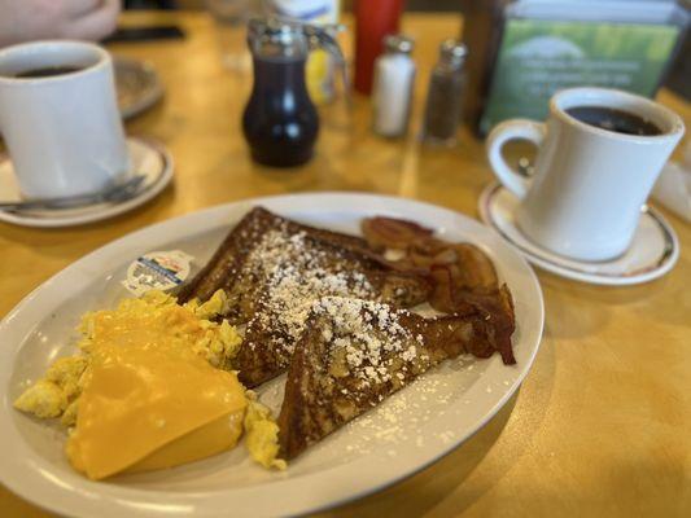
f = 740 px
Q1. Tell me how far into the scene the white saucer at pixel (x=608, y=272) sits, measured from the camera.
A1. 46.8 cm

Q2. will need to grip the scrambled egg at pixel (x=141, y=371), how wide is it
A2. 11.1 cm

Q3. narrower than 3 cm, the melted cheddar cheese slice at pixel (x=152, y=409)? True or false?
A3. false

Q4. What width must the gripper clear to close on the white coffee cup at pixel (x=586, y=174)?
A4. 11.5 cm

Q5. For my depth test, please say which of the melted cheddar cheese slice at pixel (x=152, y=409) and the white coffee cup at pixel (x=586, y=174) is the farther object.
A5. the white coffee cup

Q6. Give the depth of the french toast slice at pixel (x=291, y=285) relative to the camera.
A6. 42.4 cm

